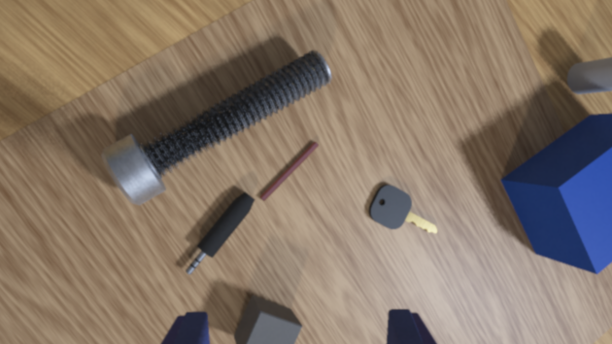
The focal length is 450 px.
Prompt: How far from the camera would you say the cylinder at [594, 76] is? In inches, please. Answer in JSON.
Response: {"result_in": 11.0}

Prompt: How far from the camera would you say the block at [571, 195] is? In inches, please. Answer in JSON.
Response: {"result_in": 9.8}

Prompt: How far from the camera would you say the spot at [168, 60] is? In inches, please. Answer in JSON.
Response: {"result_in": 8.9}

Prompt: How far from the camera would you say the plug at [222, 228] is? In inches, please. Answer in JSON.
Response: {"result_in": 9.1}

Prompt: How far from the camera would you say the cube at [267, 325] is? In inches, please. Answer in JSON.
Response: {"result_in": 8.9}

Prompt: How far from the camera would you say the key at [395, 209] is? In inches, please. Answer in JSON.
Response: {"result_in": 10.4}

